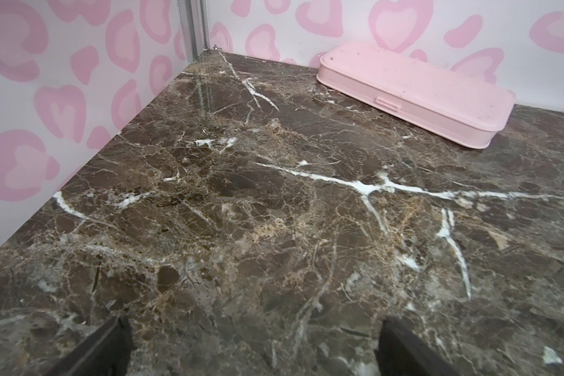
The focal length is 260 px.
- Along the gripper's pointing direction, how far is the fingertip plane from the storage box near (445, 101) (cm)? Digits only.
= 21.3
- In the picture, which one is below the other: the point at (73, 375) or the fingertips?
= the point at (73, 375)
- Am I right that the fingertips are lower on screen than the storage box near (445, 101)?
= yes
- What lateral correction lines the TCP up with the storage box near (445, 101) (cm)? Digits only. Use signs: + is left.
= -20.2
